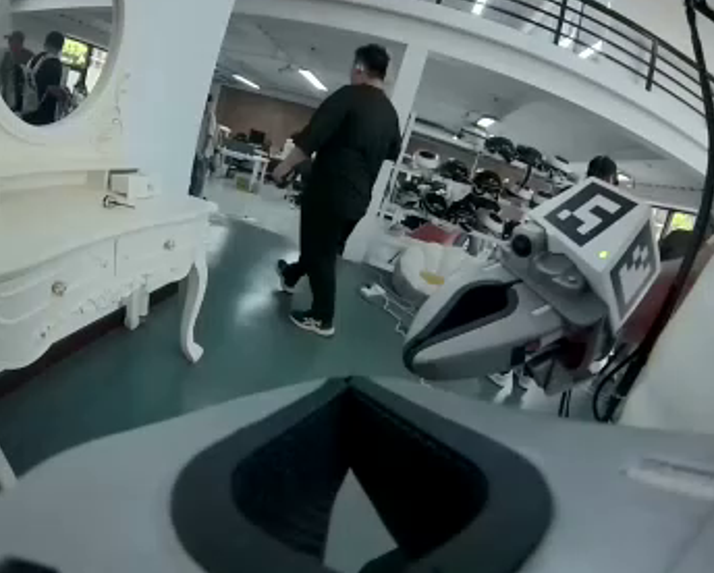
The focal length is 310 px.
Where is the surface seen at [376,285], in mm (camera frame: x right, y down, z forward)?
(196, -8, 3126)

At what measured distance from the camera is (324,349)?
1.925 meters

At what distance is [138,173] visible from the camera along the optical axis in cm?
97.2

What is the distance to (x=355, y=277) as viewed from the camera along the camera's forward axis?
327.8 centimetres

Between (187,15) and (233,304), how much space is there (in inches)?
66.24

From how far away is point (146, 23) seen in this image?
772 mm

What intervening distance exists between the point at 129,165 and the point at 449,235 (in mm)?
3202

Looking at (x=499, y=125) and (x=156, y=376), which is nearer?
(x=156, y=376)

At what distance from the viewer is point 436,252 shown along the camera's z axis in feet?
11.155

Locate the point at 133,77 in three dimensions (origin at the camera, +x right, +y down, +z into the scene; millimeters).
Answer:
(-857, -774, 859)

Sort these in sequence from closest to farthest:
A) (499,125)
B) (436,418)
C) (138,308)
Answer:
(436,418), (138,308), (499,125)

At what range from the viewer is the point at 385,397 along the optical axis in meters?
0.099

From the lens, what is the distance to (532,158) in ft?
10.110

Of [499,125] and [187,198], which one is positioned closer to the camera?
[187,198]

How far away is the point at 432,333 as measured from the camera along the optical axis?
0.701 feet

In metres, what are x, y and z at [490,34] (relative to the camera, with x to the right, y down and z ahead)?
(1.465, -2.560, 2.505)

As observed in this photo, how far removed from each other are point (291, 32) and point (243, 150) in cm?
239.1

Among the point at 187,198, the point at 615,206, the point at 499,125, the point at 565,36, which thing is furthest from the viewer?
the point at 499,125

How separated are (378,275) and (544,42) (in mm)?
3223

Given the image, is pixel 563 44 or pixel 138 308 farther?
pixel 563 44

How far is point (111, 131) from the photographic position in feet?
2.896

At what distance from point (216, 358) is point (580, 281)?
1618 millimetres

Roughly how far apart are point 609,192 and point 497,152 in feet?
11.523
